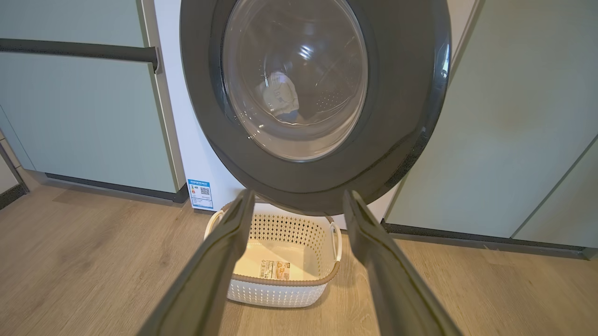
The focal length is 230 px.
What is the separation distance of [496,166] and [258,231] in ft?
2.17

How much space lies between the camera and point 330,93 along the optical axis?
521 mm

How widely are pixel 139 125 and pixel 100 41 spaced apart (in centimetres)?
20.5

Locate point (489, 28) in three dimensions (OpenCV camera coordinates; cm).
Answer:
(36.1, -25.5, 41.7)

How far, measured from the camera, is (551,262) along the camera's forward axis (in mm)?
761

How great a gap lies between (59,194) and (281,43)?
956 millimetres

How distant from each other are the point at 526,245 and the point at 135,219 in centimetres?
131.6

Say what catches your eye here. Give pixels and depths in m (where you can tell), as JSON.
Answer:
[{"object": "door glass", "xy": [280, 95]}, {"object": "dark handle bar", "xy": [75, 49], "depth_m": 0.513}]

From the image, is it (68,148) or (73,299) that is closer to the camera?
(73,299)

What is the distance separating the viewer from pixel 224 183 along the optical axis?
2.225ft

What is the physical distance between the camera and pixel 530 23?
40.2cm

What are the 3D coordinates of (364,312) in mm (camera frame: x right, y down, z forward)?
(163, 371, 564)

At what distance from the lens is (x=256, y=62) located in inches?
20.39

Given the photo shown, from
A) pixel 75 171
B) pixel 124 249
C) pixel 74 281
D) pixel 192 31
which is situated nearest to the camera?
pixel 192 31

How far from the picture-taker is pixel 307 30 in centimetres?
46.4

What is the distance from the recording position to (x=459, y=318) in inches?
22.74

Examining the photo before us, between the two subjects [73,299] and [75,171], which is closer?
[73,299]

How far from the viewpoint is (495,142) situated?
54.2 cm
